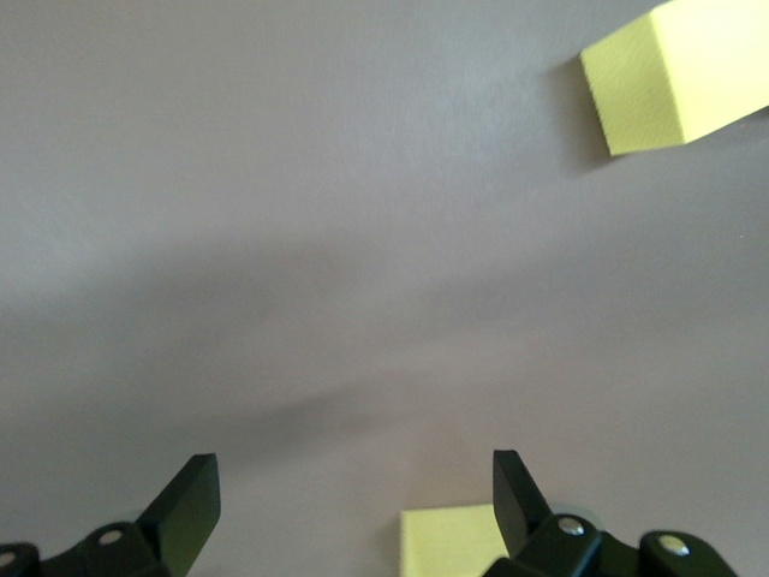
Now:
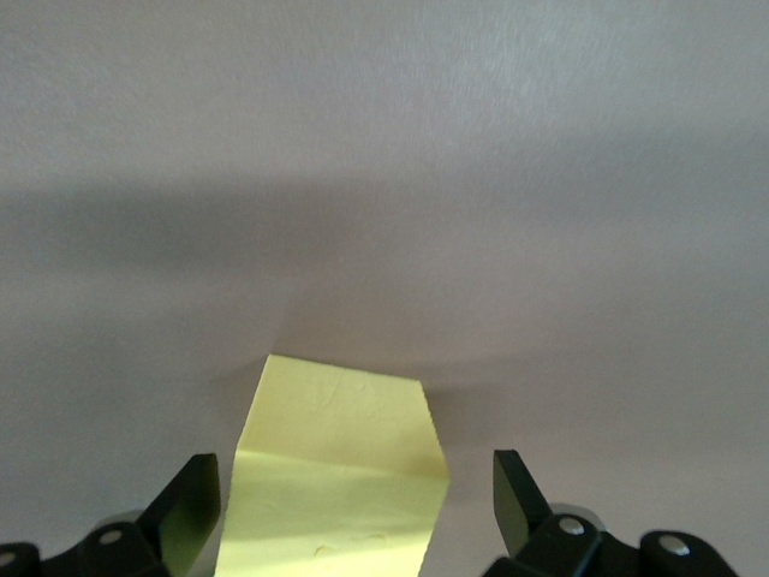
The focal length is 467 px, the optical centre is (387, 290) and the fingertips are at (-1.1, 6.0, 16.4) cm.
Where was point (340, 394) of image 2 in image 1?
[455, 529]
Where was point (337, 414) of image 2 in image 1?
[458, 545]
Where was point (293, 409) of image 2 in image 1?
[429, 549]
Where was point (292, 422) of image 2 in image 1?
[436, 558]
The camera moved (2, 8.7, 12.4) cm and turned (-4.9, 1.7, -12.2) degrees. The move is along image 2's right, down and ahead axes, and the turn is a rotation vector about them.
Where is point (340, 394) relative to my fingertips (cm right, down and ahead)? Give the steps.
In image 1: (455, 529)
Lens distortion: small
Corrected for the turn = (455, 529) rotated by (4.9, -1.7, 12.2) degrees = (393, 487)
Parallax in y = 487 - 394 = 93 px
Pixels from centre = 487 - 290 = 197 px
Depth = (focal length * move down - pixels from centre * move ahead) / parallax = (467 * 8.7 - 197 * 12.4) / 93 = (4062.9 - 2442.8) / 93 = 1620.1 / 93 = 17.4 cm
Right of the camera = (x - centre x) * depth / focal length = (340 - 387) * 17.4 / 467 = -1.8 cm
Down from the camera = (y - centre y) * depth / focal length = (394 - 290) * 17.4 / 467 = 3.9 cm
From the fingertips = (right, down, depth) - fingertips = (-1.8, 3.9, 17.4) - (-1.1, 6.0, 16.4) = (-0.7, -2.1, 1.0) cm
Between the fingers? no
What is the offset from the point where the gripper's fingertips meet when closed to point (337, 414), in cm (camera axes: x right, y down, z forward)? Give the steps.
In image 1: (458, 545)
Lens distortion: small
Corrected for the turn = (458, 545) rotated by (4.9, -1.7, 12.2) degrees = (392, 502)
Parallax in y = 502 - 414 = 88 px
Pixels from centre = 502 - 290 = 212 px
Depth = (focal length * move down - pixels from centre * move ahead) / parallax = (467 * 8.7 - 212 * 12.4) / 88 = (4062.9 - 2628.8) / 88 = 1434.1 / 88 = 16.3 cm
Right of the camera = (x - centre x) * depth / focal length = (337 - 387) * 16.3 / 467 = -1.7 cm
Down from the camera = (y - centre y) * depth / focal length = (414 - 290) * 16.3 / 467 = 4.3 cm
From the fingertips = (right, down, depth) - fingertips = (-1.7, 4.3, 16.3) - (-1.1, 6.0, 16.4) = (-0.6, -1.7, -0.1) cm
Between the fingers? maybe
